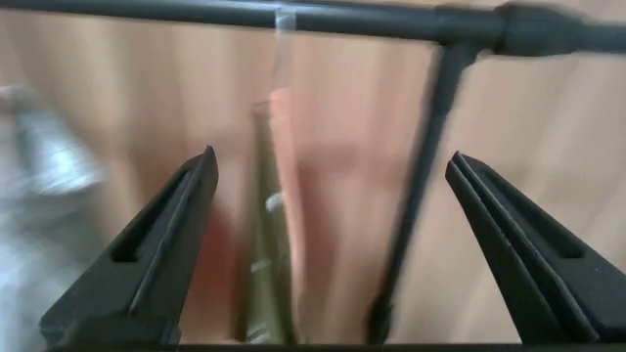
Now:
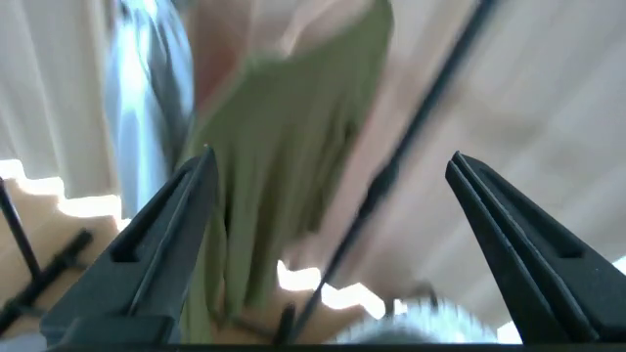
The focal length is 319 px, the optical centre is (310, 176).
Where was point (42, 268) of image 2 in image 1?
out of view
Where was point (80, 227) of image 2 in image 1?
out of view
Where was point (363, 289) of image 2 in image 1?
out of view
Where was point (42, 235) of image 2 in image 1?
out of view
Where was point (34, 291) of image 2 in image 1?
out of view
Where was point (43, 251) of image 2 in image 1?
out of view
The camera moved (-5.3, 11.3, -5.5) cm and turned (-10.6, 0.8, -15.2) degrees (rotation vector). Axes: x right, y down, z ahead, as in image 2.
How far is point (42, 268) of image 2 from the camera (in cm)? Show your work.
Match in image 1: out of view, so can't triangulate
Depth ≈ 93.8 cm
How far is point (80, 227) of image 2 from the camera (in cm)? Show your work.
Match in image 1: out of view, so can't triangulate
Depth ≈ 103.8 cm
